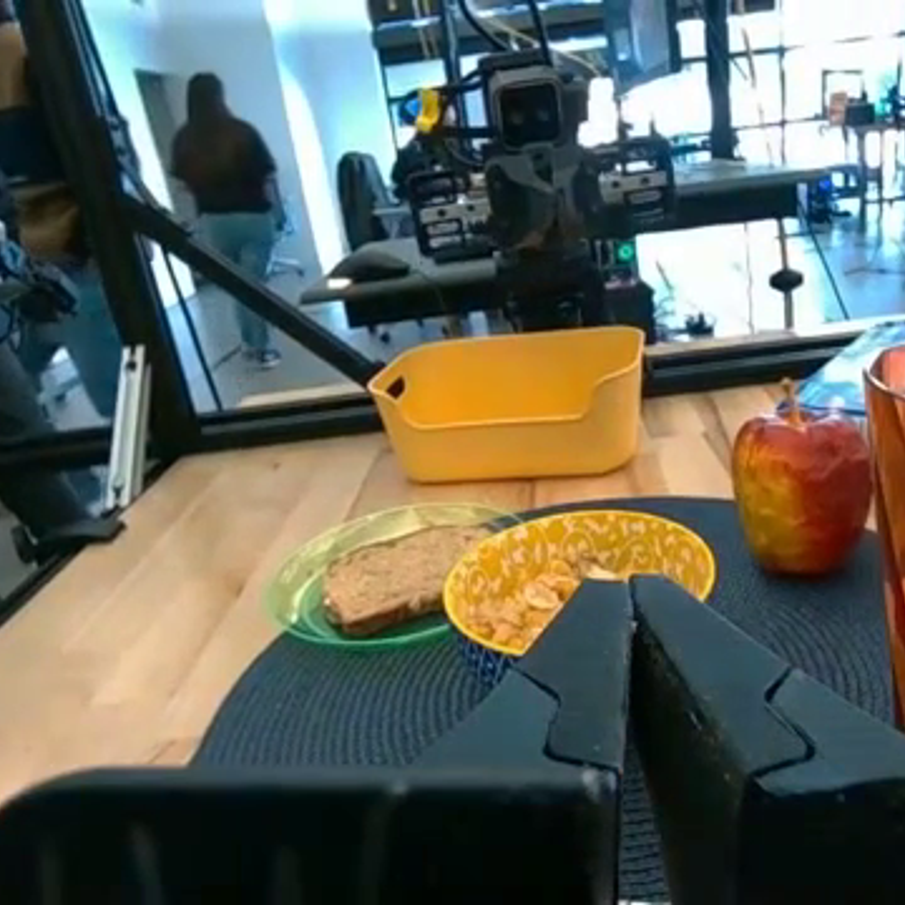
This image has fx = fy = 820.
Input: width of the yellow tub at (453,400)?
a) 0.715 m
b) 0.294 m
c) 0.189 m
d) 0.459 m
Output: c
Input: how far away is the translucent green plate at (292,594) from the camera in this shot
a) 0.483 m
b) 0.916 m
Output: a
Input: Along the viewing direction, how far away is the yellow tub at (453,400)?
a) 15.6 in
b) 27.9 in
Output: b
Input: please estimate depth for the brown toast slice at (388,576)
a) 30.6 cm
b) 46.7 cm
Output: b
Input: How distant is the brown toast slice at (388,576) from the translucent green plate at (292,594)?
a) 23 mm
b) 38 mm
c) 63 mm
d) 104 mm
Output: c
